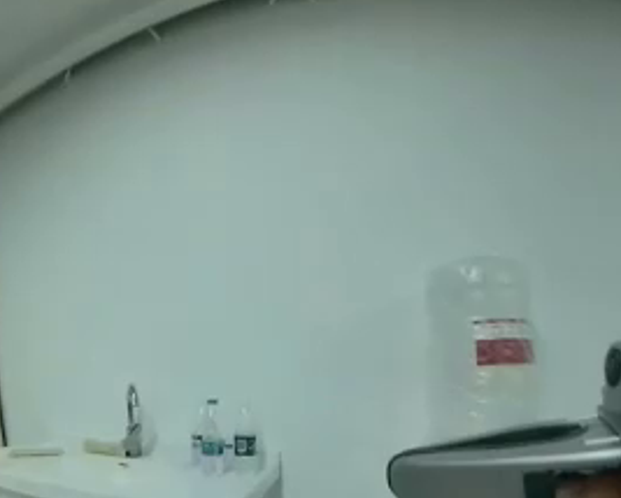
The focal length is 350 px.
Check which of the spot at (38,273) and the spot at (184,75) is farther from the camera.
=> When the spot at (38,273) and the spot at (184,75) are compared by camera distance, the farther is the spot at (184,75).
Is the distance from the camera to the spot at (1,140) smaller than the distance from the camera to the spot at (110,317)?
=> no
Is the spot at (29,219) nearer to the camera than the spot at (366,210), or the other way round?
=> When the spot at (366,210) and the spot at (29,219) are compared by distance to the camera, the closer is the spot at (366,210).
How far into the scene is the spot at (319,152), counting from the camera?
=> The camera sees the spot at (319,152) at a depth of 130 cm.
What's the length of the vector from the spot at (38,273) to the spot at (184,75)?
=> The Euclidean distance from the spot at (38,273) to the spot at (184,75) measures 112 cm.
